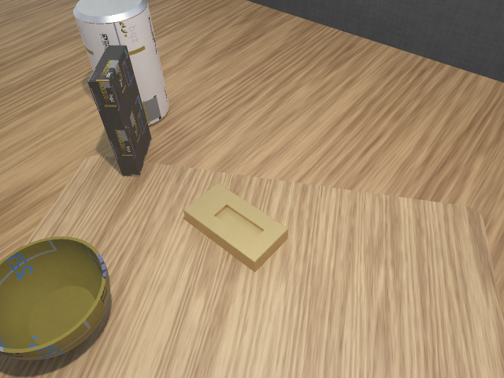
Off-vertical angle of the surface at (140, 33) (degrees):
0 deg
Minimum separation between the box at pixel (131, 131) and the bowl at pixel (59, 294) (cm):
10.0cm
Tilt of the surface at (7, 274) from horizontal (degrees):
82 deg
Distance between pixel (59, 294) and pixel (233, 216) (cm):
14.4cm
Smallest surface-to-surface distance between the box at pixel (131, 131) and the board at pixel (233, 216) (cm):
7.3cm
